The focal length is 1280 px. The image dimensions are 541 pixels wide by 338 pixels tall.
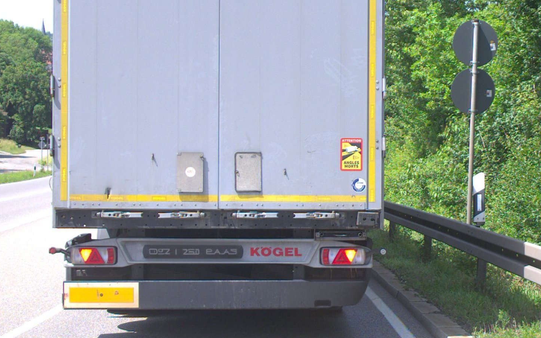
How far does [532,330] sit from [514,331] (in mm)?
189

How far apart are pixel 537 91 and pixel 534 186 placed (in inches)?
132

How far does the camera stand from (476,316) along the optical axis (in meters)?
11.2

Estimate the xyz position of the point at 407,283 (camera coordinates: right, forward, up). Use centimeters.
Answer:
(158, 1471, -132)

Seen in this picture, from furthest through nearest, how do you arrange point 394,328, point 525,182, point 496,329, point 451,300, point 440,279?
1. point 525,182
2. point 440,279
3. point 451,300
4. point 394,328
5. point 496,329

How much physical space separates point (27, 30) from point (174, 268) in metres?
2.21

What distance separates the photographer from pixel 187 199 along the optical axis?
32.1ft

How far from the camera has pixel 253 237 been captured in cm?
1522

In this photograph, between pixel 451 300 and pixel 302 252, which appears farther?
pixel 451 300

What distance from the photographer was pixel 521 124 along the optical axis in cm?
2337

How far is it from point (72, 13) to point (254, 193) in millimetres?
1953

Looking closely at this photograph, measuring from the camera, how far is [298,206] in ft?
31.9

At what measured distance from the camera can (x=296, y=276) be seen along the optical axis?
10.8 metres

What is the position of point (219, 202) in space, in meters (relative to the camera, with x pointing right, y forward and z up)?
(-0.39, 9.74, -0.25)

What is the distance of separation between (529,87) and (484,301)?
11.5m

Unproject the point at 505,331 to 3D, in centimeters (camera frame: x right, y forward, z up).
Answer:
(194, 1049, -133)

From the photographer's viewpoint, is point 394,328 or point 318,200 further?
point 394,328

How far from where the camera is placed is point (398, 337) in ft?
35.9

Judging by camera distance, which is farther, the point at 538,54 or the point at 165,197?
the point at 538,54

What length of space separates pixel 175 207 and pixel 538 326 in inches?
132

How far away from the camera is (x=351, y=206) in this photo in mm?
9714

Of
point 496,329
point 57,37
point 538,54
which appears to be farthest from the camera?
point 538,54

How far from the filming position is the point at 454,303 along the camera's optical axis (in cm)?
1238
